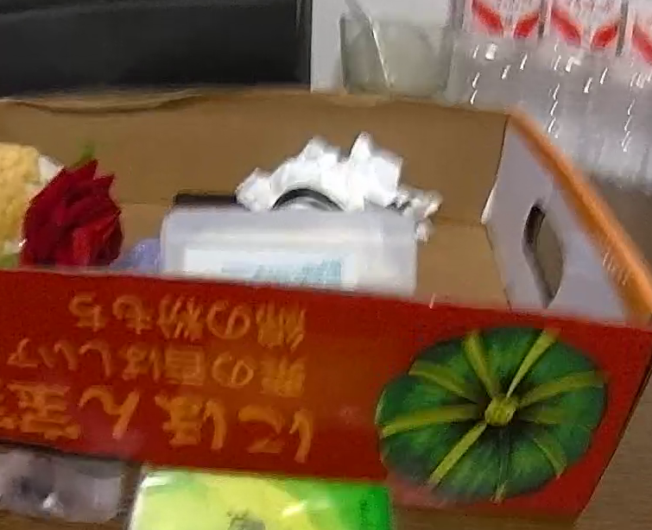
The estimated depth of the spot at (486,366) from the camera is 14.7 cm.
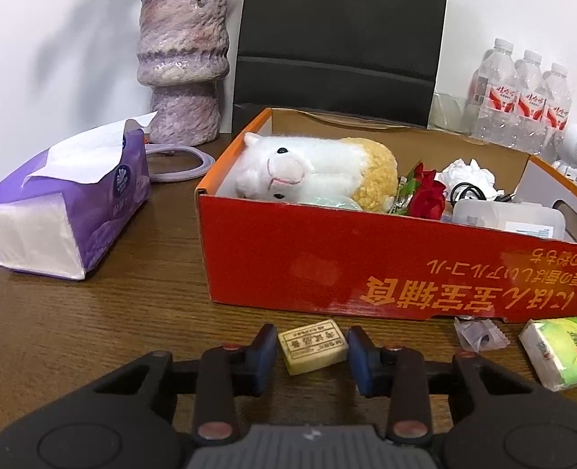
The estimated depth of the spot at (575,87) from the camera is 41.1 cm.
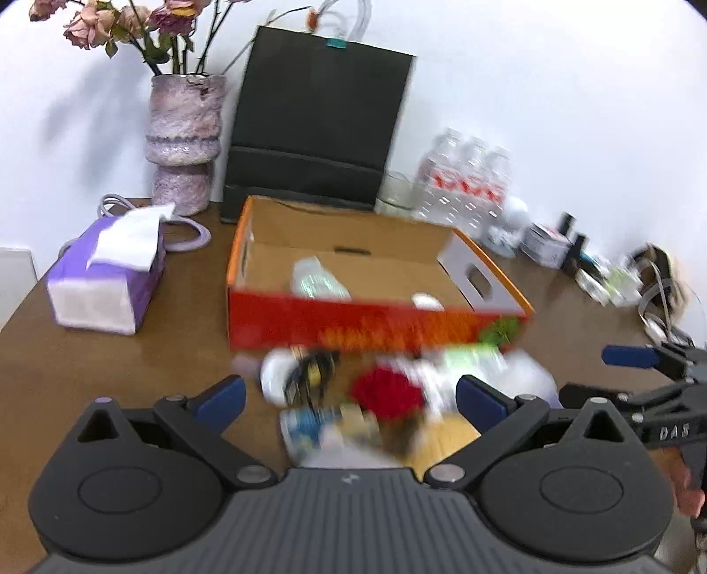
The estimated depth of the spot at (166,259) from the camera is 38.8 cm.
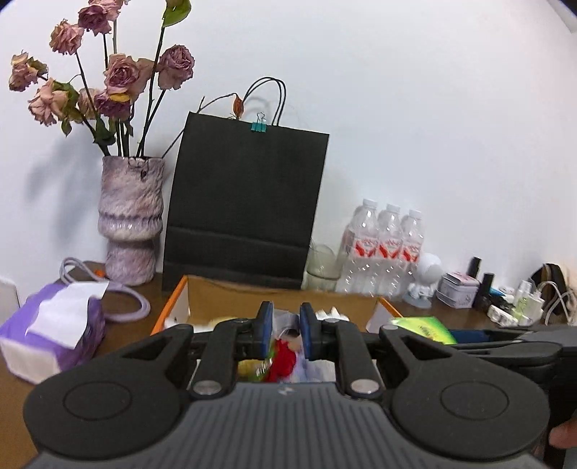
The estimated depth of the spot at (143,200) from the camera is 41.7 cm.
